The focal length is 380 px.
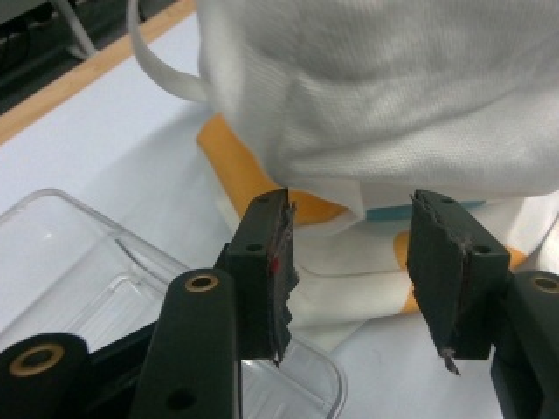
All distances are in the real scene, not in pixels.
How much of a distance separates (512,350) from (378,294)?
10.8 centimetres

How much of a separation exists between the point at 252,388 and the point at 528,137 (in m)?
0.16

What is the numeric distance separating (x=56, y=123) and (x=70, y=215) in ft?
0.37

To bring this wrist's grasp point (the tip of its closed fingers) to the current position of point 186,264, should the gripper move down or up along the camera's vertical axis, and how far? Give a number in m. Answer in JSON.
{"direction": "down", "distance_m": 0.025}

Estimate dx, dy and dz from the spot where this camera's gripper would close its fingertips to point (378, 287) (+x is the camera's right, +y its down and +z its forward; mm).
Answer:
(26, 29, 62)

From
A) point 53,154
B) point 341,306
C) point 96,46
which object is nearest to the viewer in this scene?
point 341,306

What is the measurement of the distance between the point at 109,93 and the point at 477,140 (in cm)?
33.1

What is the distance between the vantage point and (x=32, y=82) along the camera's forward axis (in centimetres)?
162.3

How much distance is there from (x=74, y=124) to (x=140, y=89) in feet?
0.20

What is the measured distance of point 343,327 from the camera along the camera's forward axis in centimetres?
19.0

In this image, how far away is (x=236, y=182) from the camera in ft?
0.66

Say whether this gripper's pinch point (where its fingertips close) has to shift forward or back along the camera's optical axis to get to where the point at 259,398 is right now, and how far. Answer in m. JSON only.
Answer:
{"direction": "forward", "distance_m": 0.069}

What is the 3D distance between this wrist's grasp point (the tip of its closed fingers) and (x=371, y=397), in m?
0.10

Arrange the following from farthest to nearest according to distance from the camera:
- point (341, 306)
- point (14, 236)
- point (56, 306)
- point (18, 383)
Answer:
point (14, 236) > point (56, 306) > point (341, 306) > point (18, 383)

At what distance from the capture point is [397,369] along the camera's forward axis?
0.18 m

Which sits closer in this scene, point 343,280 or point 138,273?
point 343,280

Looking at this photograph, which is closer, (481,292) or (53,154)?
(481,292)

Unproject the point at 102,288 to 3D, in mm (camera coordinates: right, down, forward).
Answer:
(-103, 47, 233)

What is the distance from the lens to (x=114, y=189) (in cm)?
28.2

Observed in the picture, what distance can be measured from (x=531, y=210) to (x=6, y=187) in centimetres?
35.5

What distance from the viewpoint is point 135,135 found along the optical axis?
0.32 m

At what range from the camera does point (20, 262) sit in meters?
0.26

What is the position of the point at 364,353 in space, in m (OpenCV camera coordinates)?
(0.042, 0.072, 0.185)

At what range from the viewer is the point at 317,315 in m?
0.18

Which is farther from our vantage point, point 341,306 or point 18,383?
point 341,306

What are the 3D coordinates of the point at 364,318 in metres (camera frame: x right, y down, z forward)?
(0.040, 0.052, 0.176)

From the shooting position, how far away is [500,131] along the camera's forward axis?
0.409 ft
